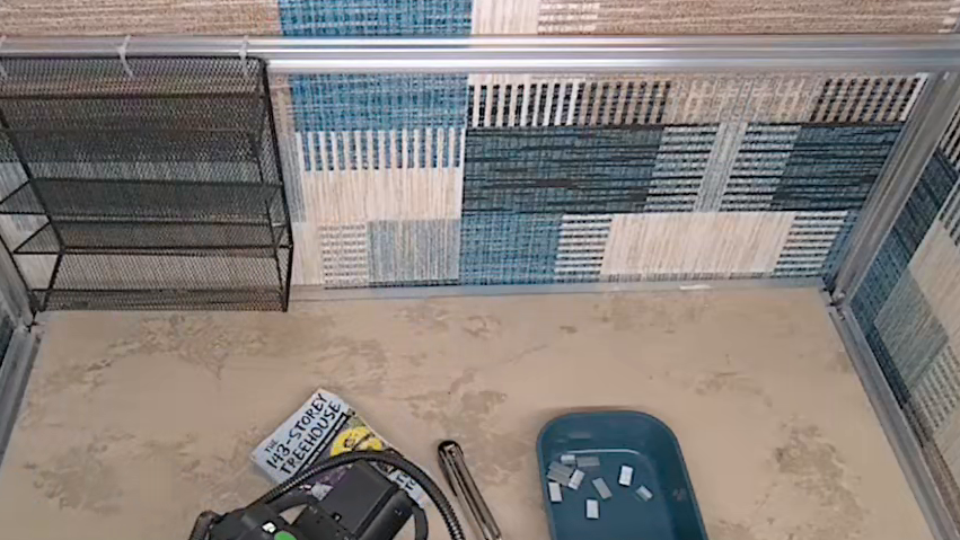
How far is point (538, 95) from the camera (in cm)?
104.4
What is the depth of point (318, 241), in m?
1.20
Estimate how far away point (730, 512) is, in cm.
99.6
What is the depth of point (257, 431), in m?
1.08
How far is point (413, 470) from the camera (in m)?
0.64
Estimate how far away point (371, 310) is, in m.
1.23
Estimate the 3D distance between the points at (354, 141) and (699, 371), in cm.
54.3
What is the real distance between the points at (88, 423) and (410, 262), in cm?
49.1
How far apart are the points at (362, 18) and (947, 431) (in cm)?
86.3
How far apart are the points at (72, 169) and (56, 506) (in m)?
0.43
